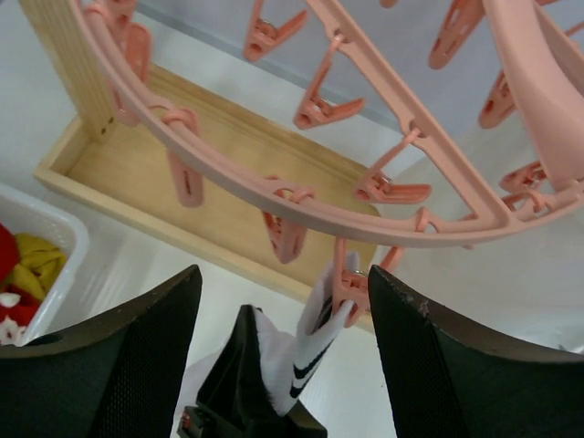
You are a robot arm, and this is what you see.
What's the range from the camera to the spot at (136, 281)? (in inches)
19.6 inches.

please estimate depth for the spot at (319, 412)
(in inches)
19.7 inches.

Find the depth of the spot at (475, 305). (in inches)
13.7 inches.

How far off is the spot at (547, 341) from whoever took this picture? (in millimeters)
290 millimeters.

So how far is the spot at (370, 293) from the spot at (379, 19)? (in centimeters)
52.4 centimeters.

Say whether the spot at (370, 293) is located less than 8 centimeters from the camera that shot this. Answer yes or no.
No.

